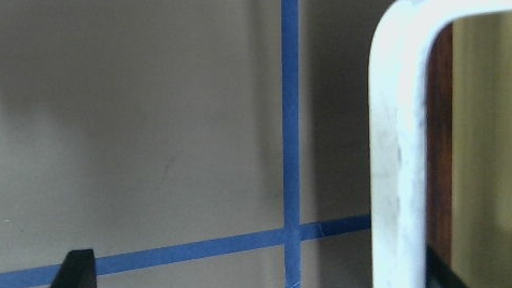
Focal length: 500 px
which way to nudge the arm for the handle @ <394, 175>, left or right Right.
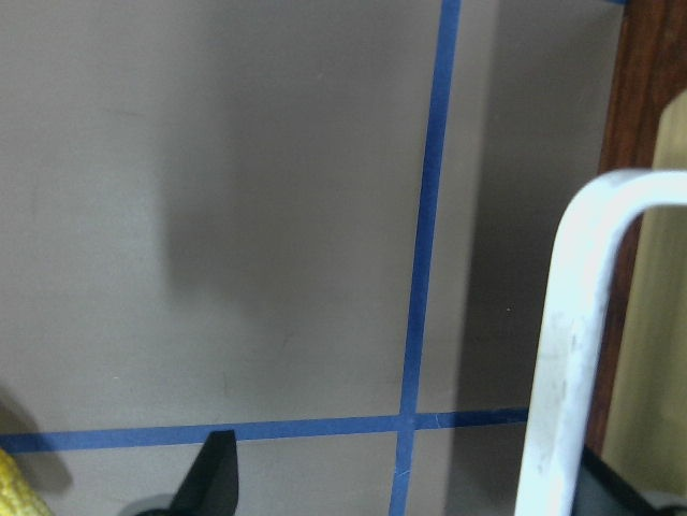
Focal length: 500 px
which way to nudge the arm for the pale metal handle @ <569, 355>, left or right Right.
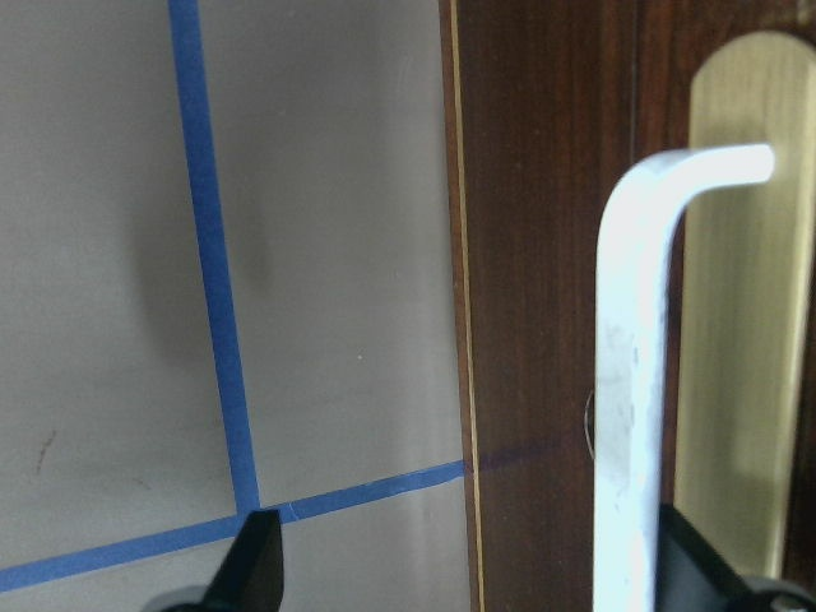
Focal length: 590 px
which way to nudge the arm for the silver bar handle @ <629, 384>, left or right Right.
